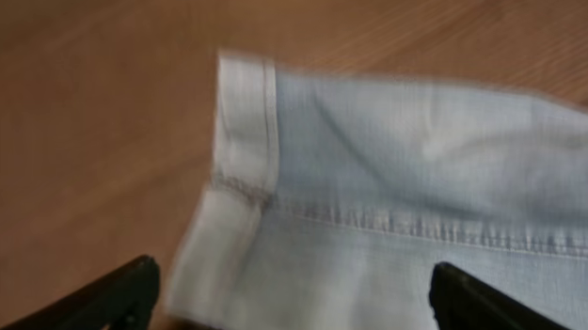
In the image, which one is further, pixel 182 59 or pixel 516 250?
pixel 182 59

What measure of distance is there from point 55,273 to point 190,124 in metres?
0.14

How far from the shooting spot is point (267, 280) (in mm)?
201

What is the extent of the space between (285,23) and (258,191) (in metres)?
0.14

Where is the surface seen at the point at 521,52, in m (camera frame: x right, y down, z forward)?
(0.181, -0.090, 0.238)

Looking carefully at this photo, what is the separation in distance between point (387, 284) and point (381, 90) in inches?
5.50

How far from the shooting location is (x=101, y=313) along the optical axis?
69 mm

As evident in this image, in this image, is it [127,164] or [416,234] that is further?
[127,164]

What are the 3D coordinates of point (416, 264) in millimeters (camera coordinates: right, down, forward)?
(81, 66, 200)

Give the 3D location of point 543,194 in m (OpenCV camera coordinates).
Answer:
(0.174, 0.020, 0.209)

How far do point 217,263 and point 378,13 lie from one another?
23.2 centimetres

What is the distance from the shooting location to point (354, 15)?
252 millimetres

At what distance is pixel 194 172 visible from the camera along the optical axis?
0.728ft

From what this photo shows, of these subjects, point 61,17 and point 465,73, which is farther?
point 61,17

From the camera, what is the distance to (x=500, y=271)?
0.647ft

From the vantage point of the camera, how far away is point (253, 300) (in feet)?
0.65

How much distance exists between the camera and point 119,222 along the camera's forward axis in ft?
0.70

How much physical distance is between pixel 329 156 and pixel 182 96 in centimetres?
12.4

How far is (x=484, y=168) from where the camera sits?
0.21 metres

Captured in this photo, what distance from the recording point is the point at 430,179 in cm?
21.4

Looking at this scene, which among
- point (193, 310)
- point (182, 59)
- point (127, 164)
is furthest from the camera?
point (182, 59)

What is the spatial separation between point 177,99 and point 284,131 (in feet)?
0.29

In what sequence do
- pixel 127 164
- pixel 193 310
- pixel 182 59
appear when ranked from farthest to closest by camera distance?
1. pixel 182 59
2. pixel 127 164
3. pixel 193 310
